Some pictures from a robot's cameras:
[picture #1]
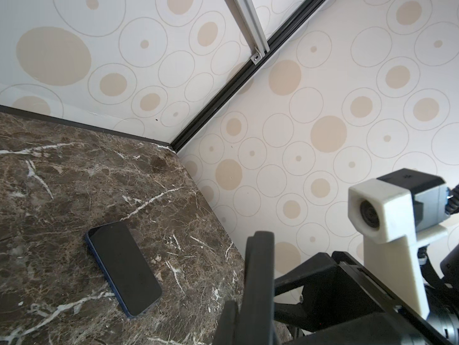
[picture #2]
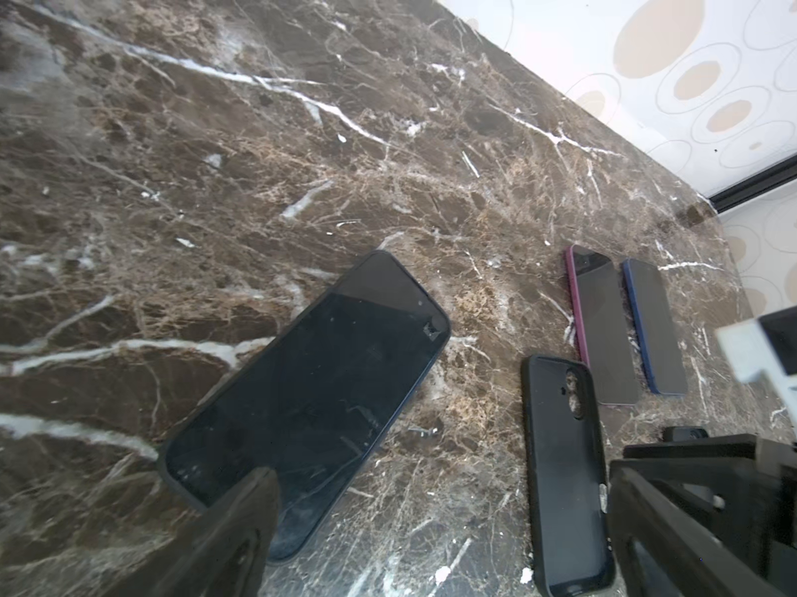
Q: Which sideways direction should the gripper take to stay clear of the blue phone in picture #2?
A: left
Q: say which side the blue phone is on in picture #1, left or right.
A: left
